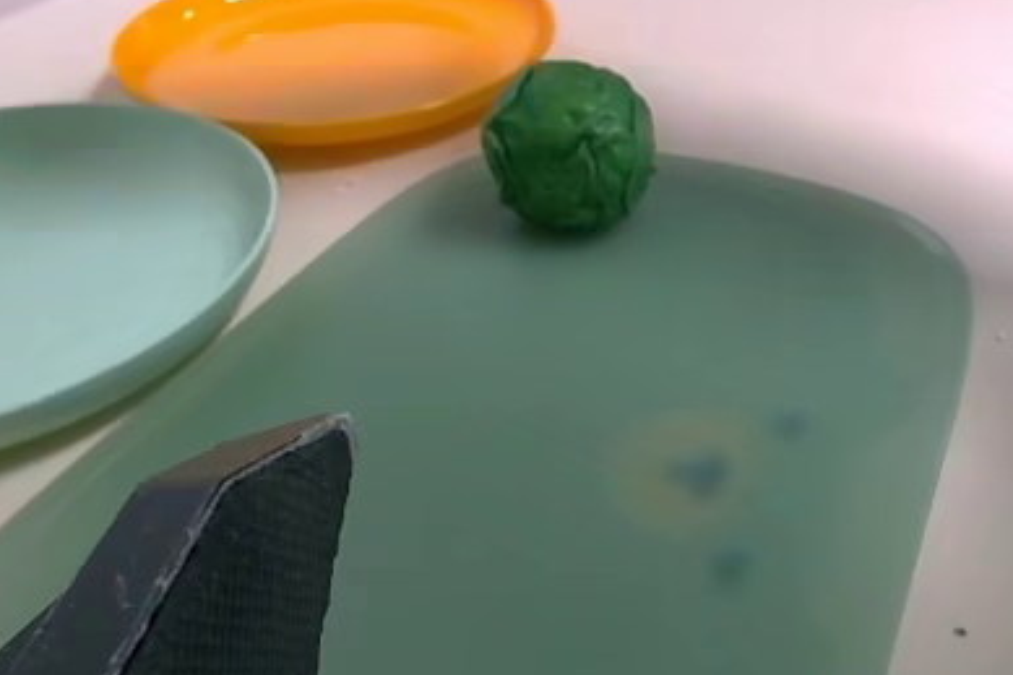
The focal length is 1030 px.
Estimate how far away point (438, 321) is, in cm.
31.4
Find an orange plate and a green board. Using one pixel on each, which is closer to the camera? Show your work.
Orange plate: pixel (332, 50), depth ≈ 47.8 cm
Green board: pixel (649, 446), depth ≈ 27.0 cm
Comparison: 27.0 < 47.8
Closer: green board
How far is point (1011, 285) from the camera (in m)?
0.331
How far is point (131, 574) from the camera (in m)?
0.066
